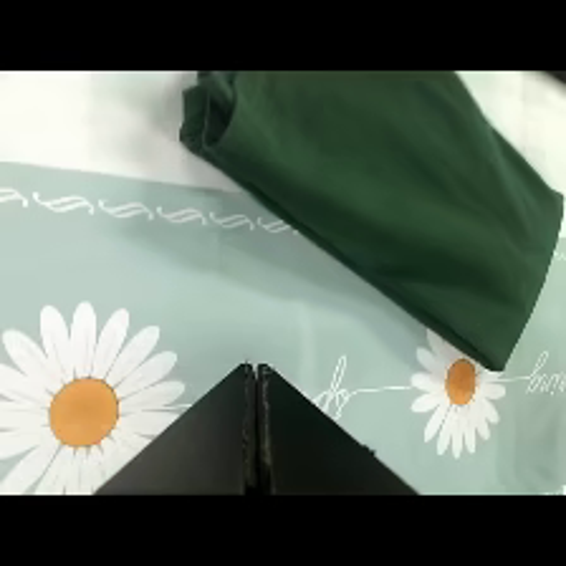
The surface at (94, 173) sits 33cm from the camera.
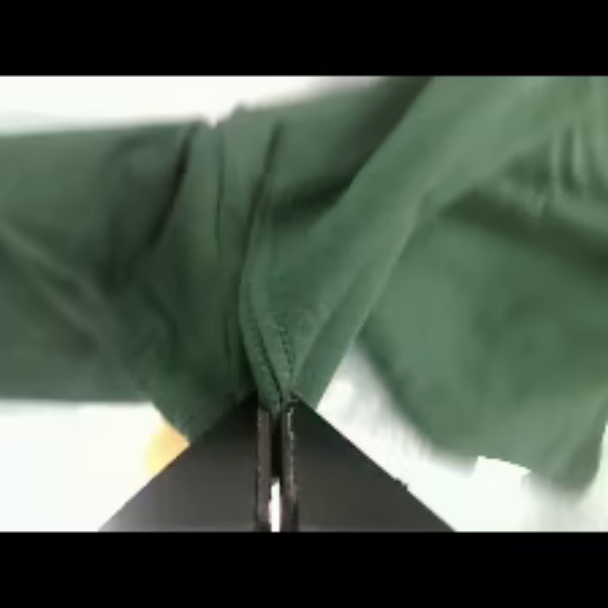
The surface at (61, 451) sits 25cm from the camera.
